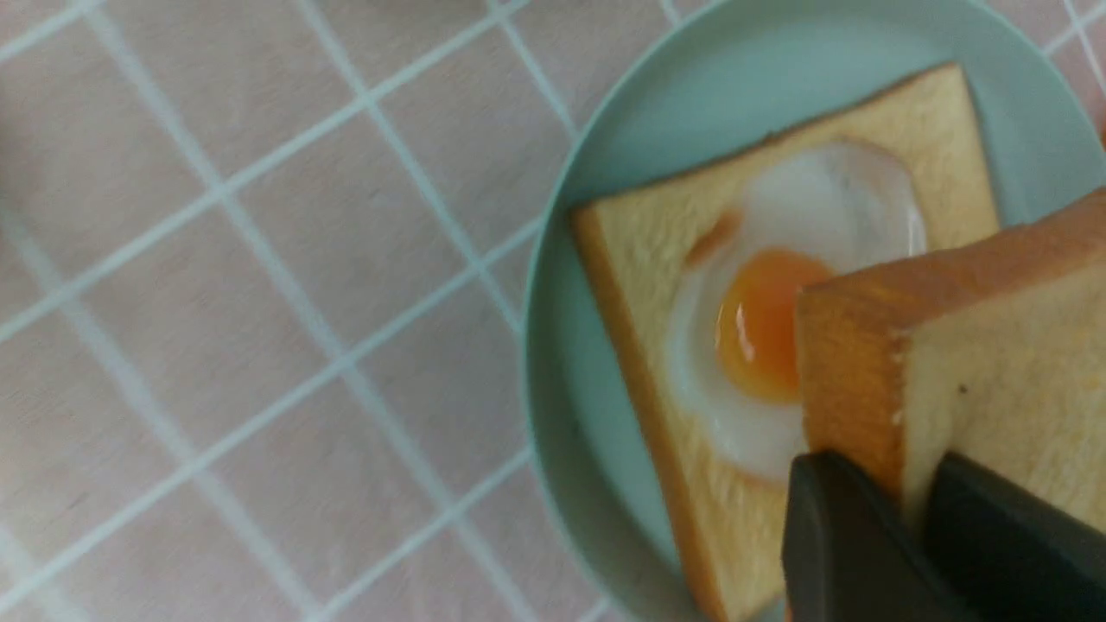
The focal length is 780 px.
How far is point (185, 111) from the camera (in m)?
0.191
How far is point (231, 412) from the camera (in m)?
0.196
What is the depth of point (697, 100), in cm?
21.7
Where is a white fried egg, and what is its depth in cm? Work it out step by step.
Position in the image: (823, 218)
Opposite edges: (705, 421), (870, 146)
Size in pixels = √((870 - 705)² + (421 - 146)²) = 321 px
Physical size ≈ 8.9 cm
Distance from the camera = focal length · physical size / size in pixels = 780 · 8.9 / 321 = 21.6 cm
